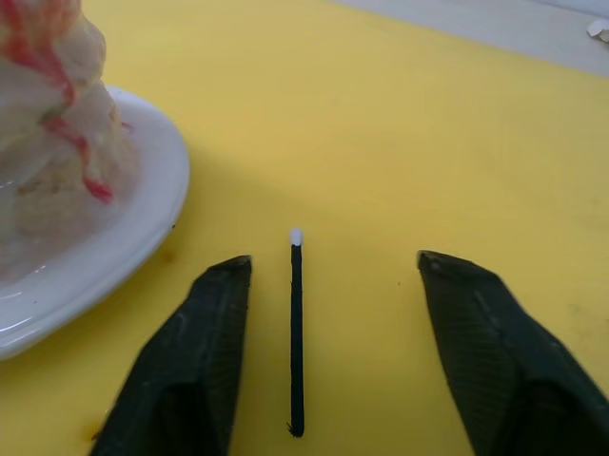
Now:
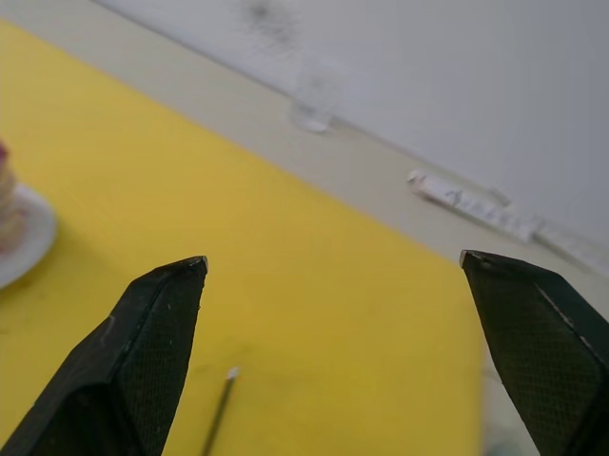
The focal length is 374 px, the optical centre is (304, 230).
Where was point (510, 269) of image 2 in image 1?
on the gripper
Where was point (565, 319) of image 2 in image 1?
on the gripper
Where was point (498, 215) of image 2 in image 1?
out of view
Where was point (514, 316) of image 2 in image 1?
on the gripper
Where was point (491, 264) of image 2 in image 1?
on the gripper
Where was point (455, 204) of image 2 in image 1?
out of view
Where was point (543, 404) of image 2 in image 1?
on the gripper
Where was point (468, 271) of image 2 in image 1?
on the gripper
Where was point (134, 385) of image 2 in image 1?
on the gripper
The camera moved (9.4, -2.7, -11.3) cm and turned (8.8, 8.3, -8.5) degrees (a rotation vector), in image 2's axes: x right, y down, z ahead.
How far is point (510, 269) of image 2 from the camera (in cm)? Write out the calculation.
In image 1: it moves with the camera, so can't triangulate
Estimated depth ~ 7.9 cm
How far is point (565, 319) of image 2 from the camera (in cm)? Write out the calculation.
In image 1: it moves with the camera, so can't triangulate
Estimated depth ~ 6.3 cm
